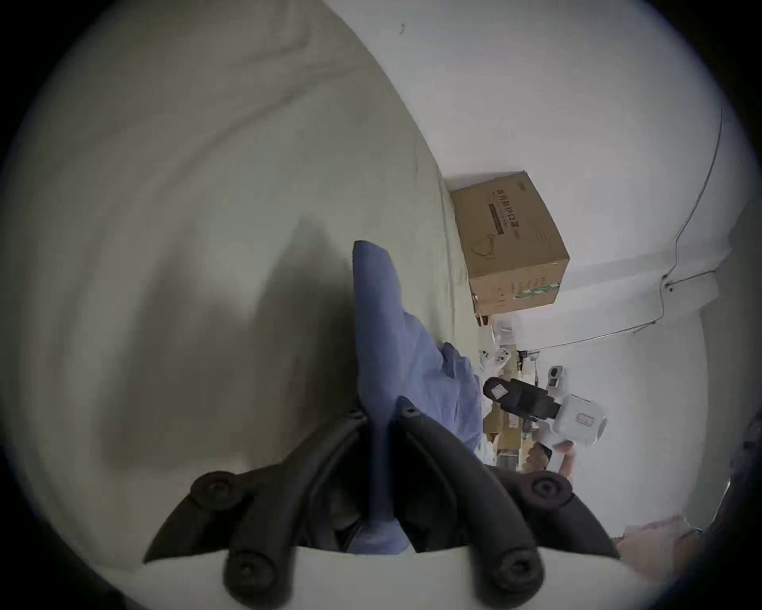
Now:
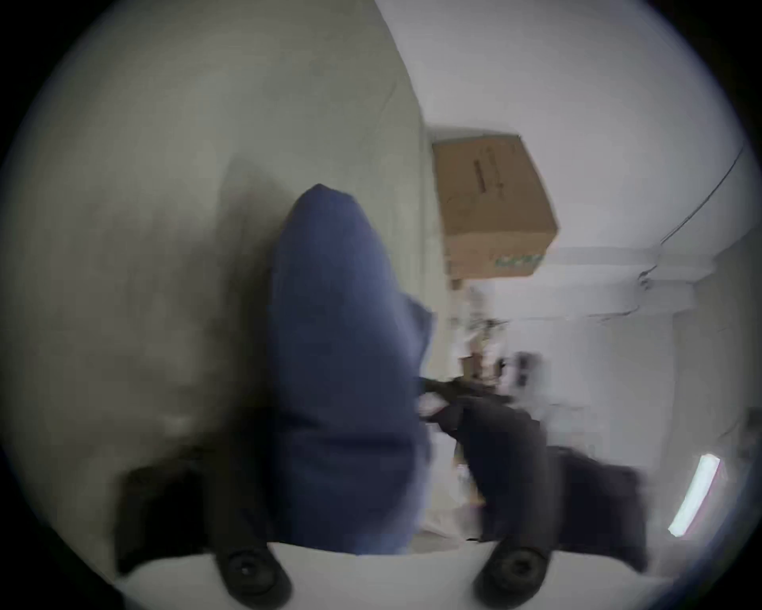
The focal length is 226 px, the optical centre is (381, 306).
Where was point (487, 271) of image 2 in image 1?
[511, 303]
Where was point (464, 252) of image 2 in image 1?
[488, 289]
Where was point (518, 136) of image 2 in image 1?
[524, 173]
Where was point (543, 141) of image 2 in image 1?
[548, 173]
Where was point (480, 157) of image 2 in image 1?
[494, 199]
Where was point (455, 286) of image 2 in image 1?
[484, 322]
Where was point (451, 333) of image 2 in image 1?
[482, 365]
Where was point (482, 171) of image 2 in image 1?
[496, 213]
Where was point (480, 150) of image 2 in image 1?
[493, 193]
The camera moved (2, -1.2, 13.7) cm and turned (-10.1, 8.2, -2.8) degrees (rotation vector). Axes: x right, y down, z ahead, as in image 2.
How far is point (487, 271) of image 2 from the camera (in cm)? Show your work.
Same point in image 1: (511, 303)
Lens distortion: too large to triangulate
Estimated depth ≈ 112.3 cm
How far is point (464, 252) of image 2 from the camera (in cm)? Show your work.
Same point in image 1: (488, 289)
Lens distortion: too large to triangulate
Estimated depth ≈ 95.3 cm
